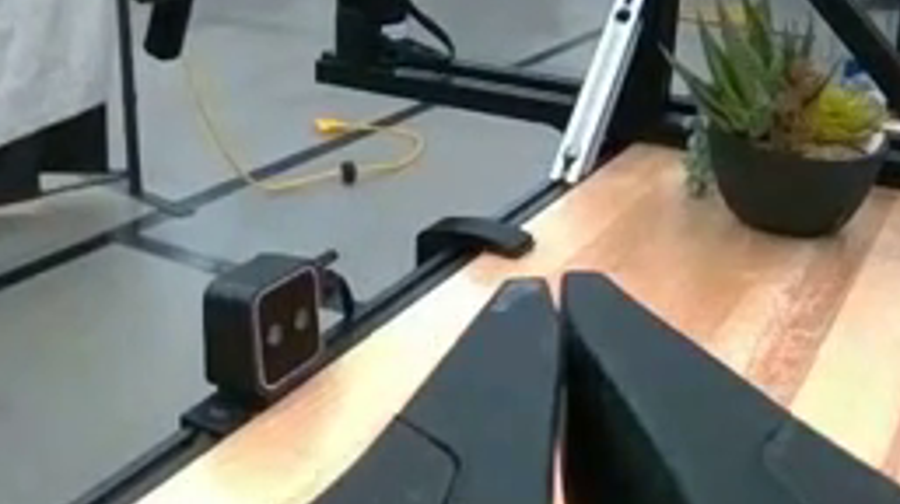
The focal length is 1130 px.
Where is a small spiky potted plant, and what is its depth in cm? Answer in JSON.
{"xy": [789, 134], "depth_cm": 61.5}
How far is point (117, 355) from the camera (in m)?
1.960
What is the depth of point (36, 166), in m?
2.556
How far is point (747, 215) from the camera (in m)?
0.637
